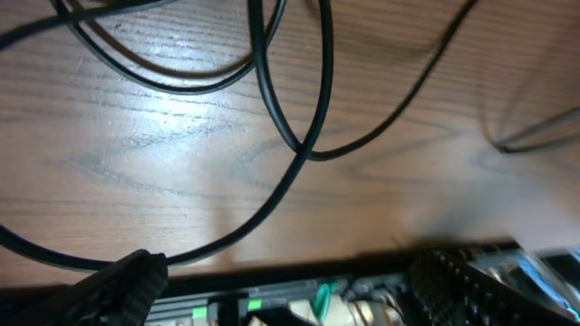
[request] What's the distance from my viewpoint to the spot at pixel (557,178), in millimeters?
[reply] 353
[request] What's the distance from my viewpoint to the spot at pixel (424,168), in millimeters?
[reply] 277
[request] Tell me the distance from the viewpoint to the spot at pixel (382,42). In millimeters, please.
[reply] 179
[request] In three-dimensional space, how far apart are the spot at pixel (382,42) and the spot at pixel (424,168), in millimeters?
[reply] 144
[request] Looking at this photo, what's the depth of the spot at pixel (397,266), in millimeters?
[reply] 390
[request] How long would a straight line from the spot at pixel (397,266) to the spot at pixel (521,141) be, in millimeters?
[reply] 208
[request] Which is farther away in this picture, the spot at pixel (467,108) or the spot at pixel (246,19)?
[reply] spot at pixel (467,108)
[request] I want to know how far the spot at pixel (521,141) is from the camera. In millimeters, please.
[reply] 283
